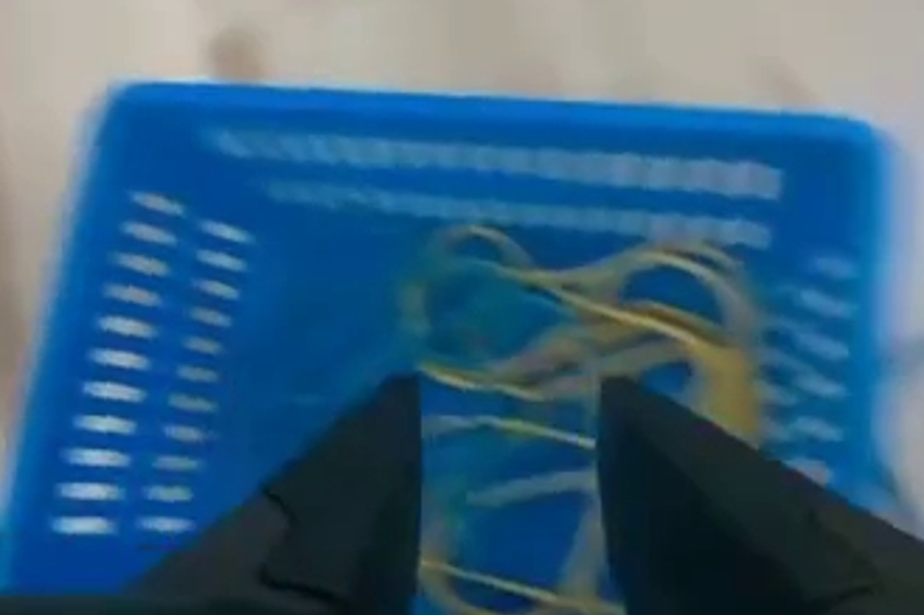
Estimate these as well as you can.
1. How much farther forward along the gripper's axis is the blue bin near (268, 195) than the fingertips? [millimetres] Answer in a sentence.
Moving straight along its axis, the tool tip reaches the level of the blue bin near (268, 195) after 116 millimetres.
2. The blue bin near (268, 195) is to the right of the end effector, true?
nope
